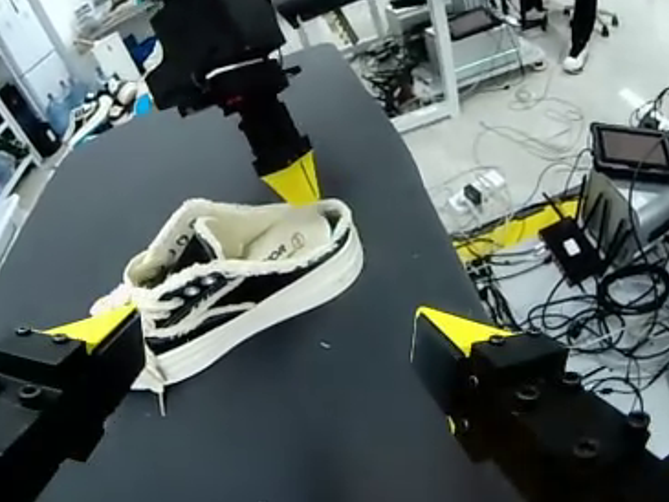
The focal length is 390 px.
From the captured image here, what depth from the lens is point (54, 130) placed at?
2.902 meters

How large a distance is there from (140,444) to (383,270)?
255mm

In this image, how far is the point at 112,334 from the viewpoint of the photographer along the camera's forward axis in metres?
0.098

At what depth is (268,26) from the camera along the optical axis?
0.239 m

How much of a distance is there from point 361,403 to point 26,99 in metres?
4.191

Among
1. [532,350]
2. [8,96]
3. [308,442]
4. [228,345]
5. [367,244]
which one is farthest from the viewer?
[8,96]

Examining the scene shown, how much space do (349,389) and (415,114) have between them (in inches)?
62.32

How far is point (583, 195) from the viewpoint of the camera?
925 millimetres

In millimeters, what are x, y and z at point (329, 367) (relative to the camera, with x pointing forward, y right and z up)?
(283, -2, -88)

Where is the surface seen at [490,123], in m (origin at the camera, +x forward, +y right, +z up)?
(1.536, 0.697, 0.522)

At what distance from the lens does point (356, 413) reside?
0.256m

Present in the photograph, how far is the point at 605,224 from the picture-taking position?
85.7cm

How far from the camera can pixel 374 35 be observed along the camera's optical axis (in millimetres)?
2090

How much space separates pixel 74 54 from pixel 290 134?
469.4 cm

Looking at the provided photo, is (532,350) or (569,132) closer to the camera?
(532,350)

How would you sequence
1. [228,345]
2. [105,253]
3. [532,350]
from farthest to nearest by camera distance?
[105,253]
[228,345]
[532,350]

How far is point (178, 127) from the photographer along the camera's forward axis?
2.045 feet

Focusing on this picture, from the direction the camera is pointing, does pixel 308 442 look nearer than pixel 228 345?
Yes

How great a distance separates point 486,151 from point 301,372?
1.408 m

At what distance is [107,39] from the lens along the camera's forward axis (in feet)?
9.638

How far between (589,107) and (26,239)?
2035 mm

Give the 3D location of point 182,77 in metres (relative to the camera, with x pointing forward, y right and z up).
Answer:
(0.228, -0.102, 0.115)
